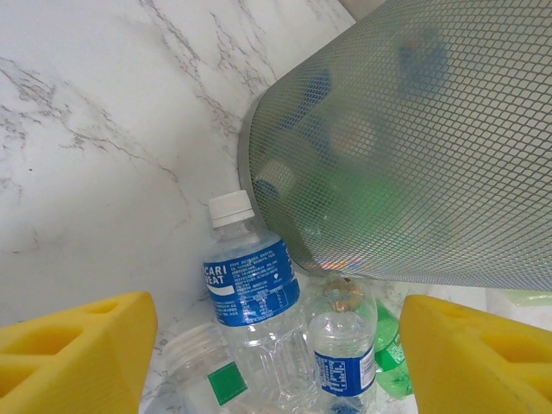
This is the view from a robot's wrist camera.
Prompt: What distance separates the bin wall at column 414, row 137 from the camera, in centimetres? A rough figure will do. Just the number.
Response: 18

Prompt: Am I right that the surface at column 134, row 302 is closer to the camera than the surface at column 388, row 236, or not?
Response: Yes

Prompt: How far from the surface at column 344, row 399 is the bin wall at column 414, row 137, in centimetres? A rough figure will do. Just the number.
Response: 23

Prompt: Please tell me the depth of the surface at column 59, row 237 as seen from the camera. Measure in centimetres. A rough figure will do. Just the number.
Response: 20

